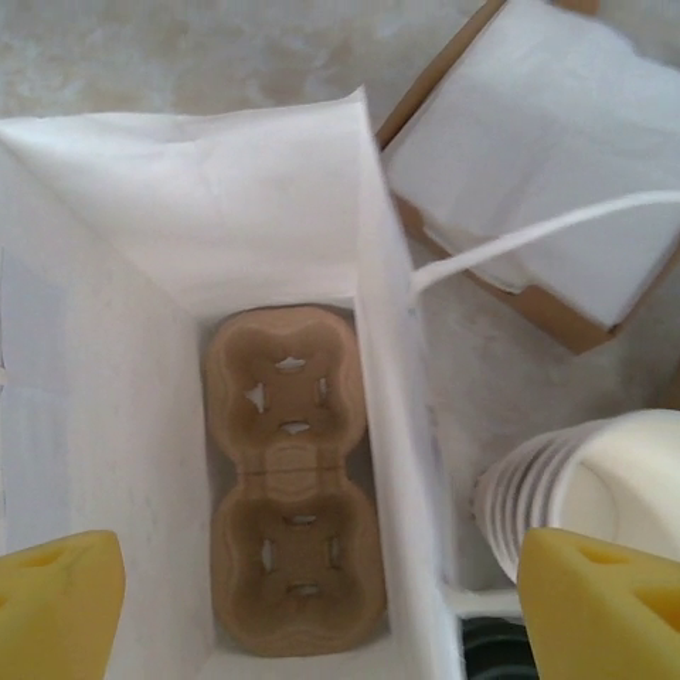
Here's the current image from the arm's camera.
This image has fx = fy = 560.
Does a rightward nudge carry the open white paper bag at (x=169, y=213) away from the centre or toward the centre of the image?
toward the centre
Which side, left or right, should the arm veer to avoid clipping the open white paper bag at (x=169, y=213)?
right
